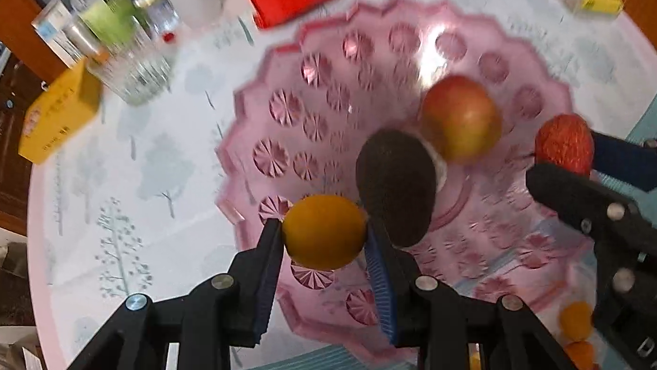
**Question:** With the camera held level facing south, which way from centre lies the red-yellow apple, east or west?
**Answer:** West.

**Question:** Is pulling the red-yellow apple to the left in the photo a way to move it away from the round orange fruit at pixel (324, 231)?
**Answer:** No.

**Question:** With view-space z negative in front of the camera, would the dark oval avocado or the round orange fruit at pixel (324, 231) have a z of smaller magnitude? Answer the round orange fruit at pixel (324, 231) or the dark oval avocado.
**Answer:** The round orange fruit.

